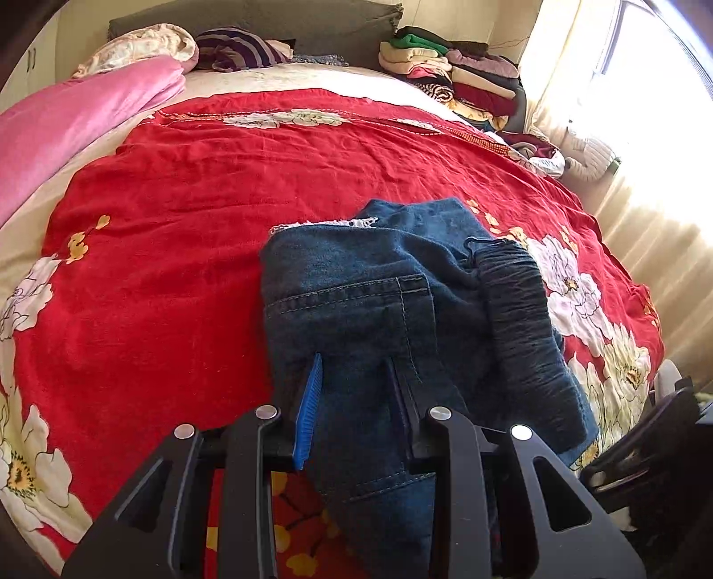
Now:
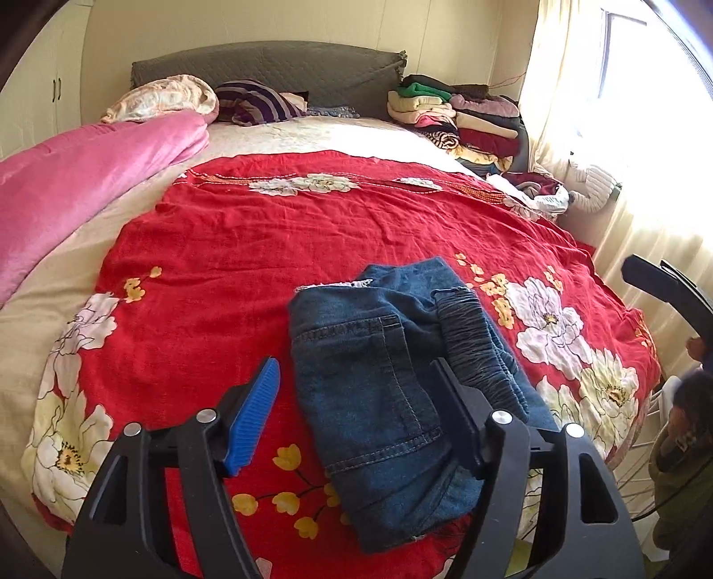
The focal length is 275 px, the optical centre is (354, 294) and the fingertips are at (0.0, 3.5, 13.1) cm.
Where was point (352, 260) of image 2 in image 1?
[346, 196]
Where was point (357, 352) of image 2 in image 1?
[362, 335]
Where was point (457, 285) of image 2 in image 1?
[482, 233]
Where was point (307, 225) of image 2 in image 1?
[290, 156]
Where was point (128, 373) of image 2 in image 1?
[60, 359]
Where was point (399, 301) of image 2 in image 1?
[422, 250]
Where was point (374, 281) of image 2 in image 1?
[380, 220]
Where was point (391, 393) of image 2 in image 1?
[409, 388]
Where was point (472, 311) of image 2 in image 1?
[530, 279]
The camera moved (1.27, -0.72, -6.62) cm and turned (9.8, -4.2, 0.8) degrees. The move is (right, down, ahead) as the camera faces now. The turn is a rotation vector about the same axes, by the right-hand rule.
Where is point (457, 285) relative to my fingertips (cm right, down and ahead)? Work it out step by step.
Same point in image 1: (482, 233)
Lens distortion: too large to triangulate
Depth by eye ≈ 24.8 cm
Right of the camera ≈ 9.8 cm
Down from the camera ≈ -0.8 cm
Offset = (right, down, depth) - fingertips = (9.8, -0.8, 24.8) - (0.0, 3.5, 13.1) = (9.8, -4.3, 11.7) cm
Between the fingers? no
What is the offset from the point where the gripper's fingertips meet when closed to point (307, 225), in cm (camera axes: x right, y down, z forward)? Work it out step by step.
Same point in image 1: (290, 156)
Lens distortion: too large to triangulate
Depth by eye ≈ 35.0 cm
Right of the camera ≈ -6.2 cm
Down from the camera ≈ -9.1 cm
Offset = (right, down, depth) - fingertips = (-6.2, -9.1, 35.0) - (0.0, 3.5, 13.1) = (-6.2, -12.6, 21.9) cm
Between the fingers? no
